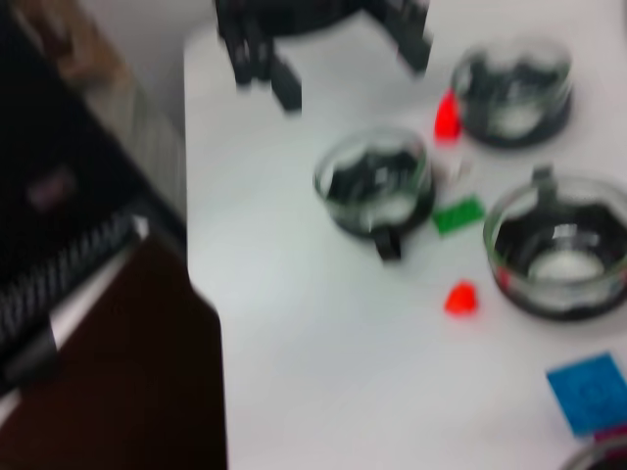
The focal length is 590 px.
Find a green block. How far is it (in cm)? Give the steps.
Pixel: (454, 217)
Opposite edges: (436, 224), (481, 205)
Span in the image = sqrt((481 - 436)**2 + (224 - 205)**2) = 49 px
Real span ~ 3.2 cm
Depth = focal length * real span / span in the image = 590 * 3.2 / 49 = 38.5 cm
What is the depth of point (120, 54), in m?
0.780
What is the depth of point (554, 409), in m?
0.301
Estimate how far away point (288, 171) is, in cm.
50.1
